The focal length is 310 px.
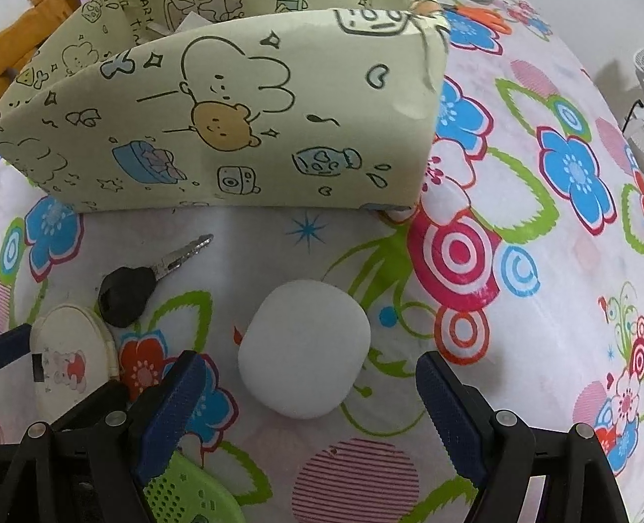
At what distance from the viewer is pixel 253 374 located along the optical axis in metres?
0.11

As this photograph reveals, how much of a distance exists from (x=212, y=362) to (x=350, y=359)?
0.209 ft

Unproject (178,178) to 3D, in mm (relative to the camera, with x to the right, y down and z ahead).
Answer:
(-59, -35, 114)

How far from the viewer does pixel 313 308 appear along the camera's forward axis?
0.12m

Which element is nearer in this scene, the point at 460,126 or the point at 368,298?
the point at 368,298

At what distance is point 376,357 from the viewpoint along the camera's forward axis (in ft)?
0.41

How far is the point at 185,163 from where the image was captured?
104 mm

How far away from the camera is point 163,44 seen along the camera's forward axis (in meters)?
0.06

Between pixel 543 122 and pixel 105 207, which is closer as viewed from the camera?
pixel 105 207

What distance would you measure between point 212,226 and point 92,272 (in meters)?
0.08

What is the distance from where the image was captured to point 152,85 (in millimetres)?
65

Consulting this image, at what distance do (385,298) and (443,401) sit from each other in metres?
0.06

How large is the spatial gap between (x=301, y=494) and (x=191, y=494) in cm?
5.2

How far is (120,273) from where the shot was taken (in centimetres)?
13.8

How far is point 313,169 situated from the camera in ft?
0.35

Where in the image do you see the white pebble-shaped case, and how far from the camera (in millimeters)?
(305, 346), 113 millimeters

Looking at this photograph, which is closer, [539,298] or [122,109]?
[122,109]

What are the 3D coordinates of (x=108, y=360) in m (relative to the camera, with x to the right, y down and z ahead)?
(-0.107, 0.049, 0.121)
